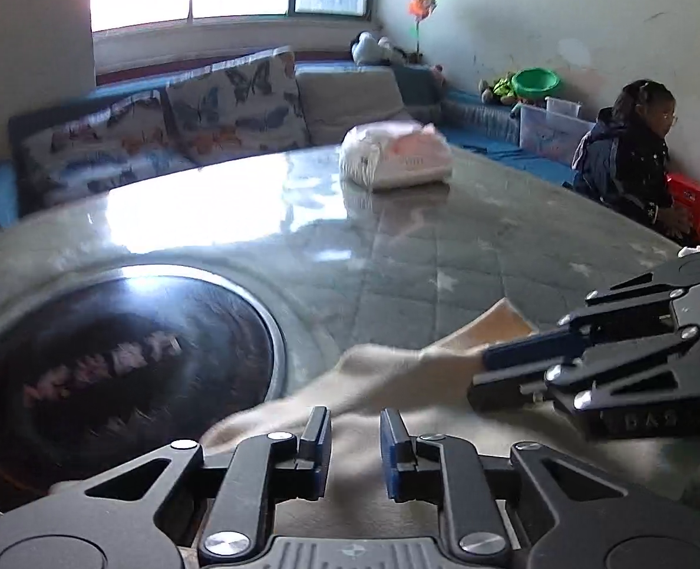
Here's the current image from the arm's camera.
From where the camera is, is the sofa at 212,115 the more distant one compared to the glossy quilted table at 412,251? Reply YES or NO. YES
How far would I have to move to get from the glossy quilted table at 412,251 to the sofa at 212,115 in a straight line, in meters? 1.596 m
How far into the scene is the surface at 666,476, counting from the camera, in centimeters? 15.2 cm
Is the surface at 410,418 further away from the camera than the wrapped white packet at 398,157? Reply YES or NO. NO
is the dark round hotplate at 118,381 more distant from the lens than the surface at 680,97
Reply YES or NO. NO
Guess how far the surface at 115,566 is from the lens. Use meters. 0.045 m
